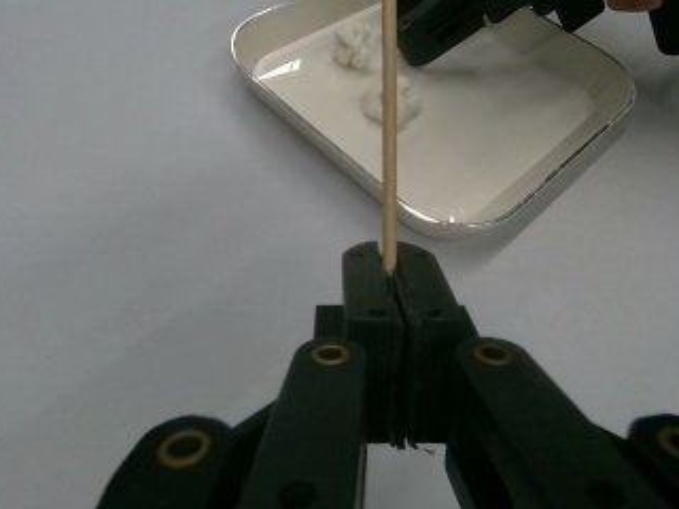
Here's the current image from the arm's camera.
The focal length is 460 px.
The point at column 433, row 247 appears at a camera distance of 18 cm.
Along the camera's viewing axis, the point at column 450, row 187 is 19 cm out.
The point at column 455, row 393 and the point at column 306, row 75 differ in depth, and the closer of them is the point at column 455, row 393.
The point at column 463, row 58 sits 24 cm from the camera.
The distance of the point at column 463, row 58 from the point at column 83, row 412 is about 23 cm.
From where the picture was taken, the point at column 45, row 471 is about 13 cm away.
